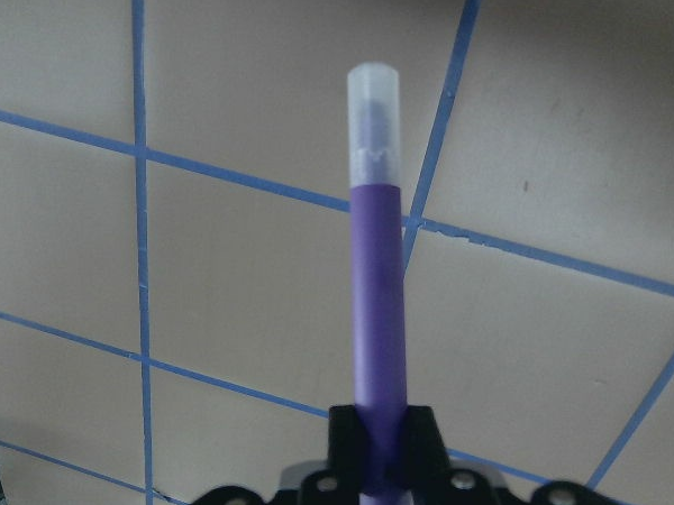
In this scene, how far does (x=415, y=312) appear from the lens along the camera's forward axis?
0.46 meters

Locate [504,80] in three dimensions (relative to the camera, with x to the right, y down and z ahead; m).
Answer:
(0.115, -0.119, 0.357)

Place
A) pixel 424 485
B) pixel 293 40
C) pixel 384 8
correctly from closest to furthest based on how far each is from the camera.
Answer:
pixel 424 485
pixel 384 8
pixel 293 40

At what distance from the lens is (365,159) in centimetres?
15.7

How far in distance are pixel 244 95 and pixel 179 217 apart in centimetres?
13.3

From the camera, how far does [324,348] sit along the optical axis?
0.51 meters

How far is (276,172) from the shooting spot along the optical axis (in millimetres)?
428

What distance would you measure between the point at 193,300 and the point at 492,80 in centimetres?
33.7

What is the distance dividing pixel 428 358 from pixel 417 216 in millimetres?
146

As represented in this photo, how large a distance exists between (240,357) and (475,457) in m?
0.26

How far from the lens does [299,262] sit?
0.47 meters

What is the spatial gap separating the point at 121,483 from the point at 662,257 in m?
0.69

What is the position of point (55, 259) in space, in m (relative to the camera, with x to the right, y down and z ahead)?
(-0.285, 0.007, 0.529)

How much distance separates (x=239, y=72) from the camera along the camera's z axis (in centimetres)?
39.5

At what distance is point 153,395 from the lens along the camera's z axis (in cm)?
59.8

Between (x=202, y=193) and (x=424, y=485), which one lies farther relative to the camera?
(x=202, y=193)

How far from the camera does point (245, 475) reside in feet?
2.07

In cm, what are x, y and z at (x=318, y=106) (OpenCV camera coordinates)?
(-1.4, -11.1, 39.4)

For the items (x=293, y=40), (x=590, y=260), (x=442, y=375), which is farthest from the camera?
(x=442, y=375)

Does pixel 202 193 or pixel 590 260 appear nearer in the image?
pixel 590 260

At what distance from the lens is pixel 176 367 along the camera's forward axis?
1.859 ft

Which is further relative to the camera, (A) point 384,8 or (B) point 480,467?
(B) point 480,467
